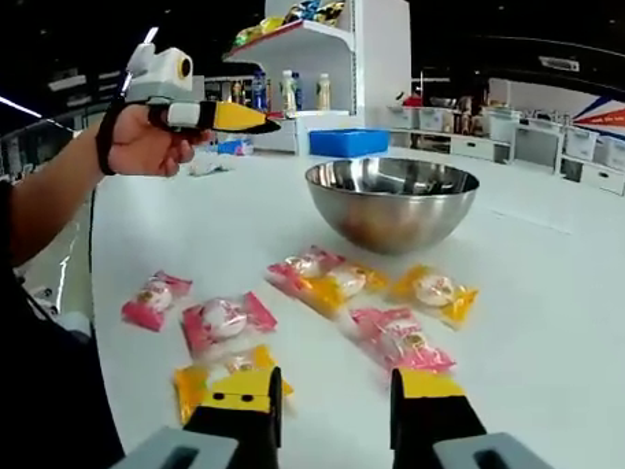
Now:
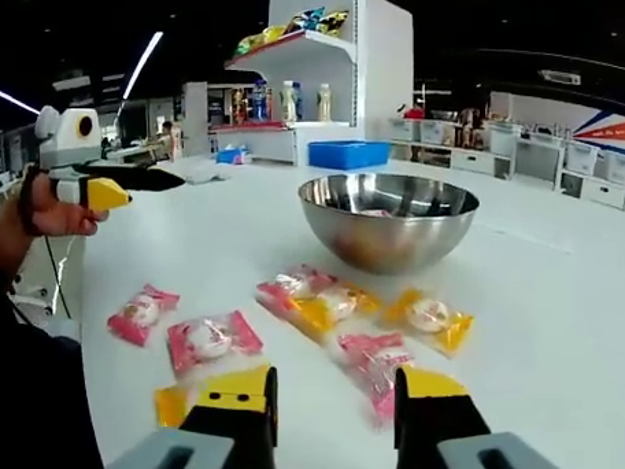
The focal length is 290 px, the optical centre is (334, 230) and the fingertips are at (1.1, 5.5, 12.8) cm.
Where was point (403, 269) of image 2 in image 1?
[408, 248]
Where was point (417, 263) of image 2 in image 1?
[422, 241]
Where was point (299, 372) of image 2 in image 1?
[310, 348]
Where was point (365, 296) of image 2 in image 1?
[373, 274]
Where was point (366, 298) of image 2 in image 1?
[374, 276]
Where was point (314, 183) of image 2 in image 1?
[319, 167]
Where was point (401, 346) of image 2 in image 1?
[410, 318]
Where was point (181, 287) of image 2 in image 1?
[193, 272]
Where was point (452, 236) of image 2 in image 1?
[455, 215]
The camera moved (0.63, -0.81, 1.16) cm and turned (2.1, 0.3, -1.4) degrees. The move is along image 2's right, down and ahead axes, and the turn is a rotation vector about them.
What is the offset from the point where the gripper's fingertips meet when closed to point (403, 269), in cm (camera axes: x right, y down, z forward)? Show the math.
In image 1: (408, 248)
Lens distortion: small
With the camera's turn undone = (408, 248) rotated by (-2.1, -0.3, 1.4) degrees = (406, 260)
Parallax in y = 260 - 269 = -9 px, too small to triangulate
Depth ≈ 27.4 cm
Right of the camera ≈ 6.7 cm
Down from the camera ≈ 3.8 cm
Offset = (right, down, depth) - fingertips = (6.7, 3.8, 27.4) - (1.1, 5.5, 12.8) = (5.6, -1.7, 14.6) cm
Is that point where the fingertips would close? no
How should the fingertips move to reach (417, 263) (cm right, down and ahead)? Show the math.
In image 1: (422, 241)
Lens distortion: small
With the camera's turn undone = (422, 241) rotated by (-2.1, -0.3, 1.4) degrees = (420, 254)
Parallax in y = 254 - 263 = -9 px, too small to triangulate
Depth ≈ 26.7 cm
Right of the camera ≈ 7.9 cm
Down from the camera ≈ 3.2 cm
Offset = (right, down, depth) - fingertips = (7.9, 3.2, 26.7) - (1.1, 5.5, 12.8) = (6.8, -2.3, 13.9) cm
Is that point where the fingertips would close? no
